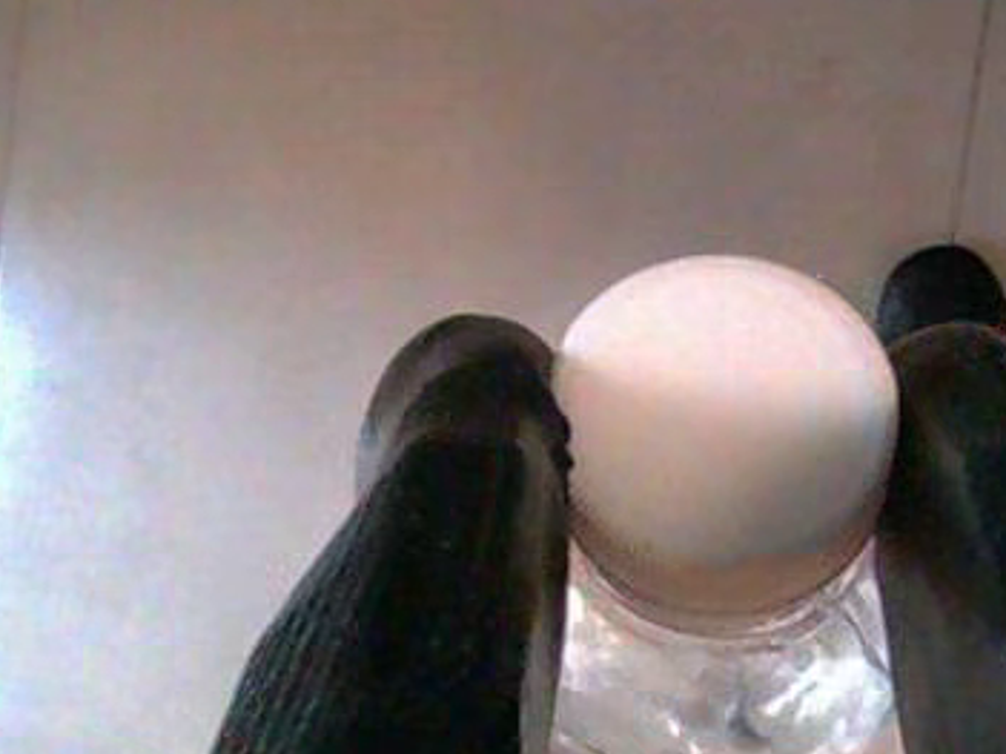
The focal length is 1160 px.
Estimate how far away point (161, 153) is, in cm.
68.7
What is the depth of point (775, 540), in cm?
8.6
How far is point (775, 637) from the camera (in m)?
0.101
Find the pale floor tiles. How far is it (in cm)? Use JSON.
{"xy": [348, 121], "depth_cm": 66.2}
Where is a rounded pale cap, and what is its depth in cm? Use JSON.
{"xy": [726, 417], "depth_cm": 8.8}
